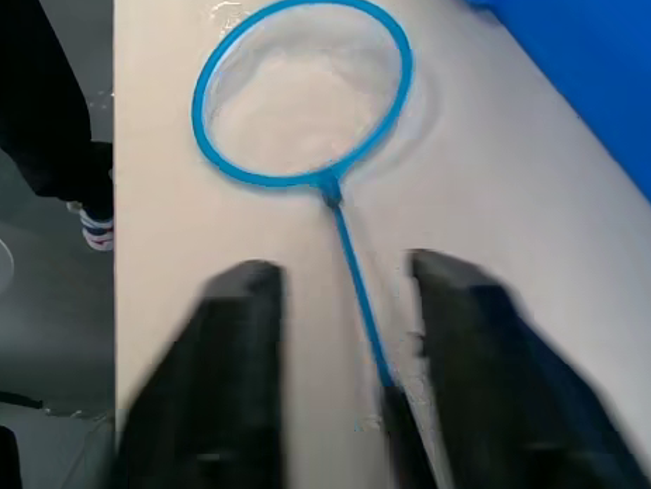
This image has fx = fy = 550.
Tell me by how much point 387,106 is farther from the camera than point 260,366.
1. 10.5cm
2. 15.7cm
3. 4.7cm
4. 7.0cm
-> 1. 10.5cm
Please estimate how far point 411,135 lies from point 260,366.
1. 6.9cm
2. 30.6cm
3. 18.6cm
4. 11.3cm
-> 4. 11.3cm
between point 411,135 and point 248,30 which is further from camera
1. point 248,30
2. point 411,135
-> 1. point 248,30
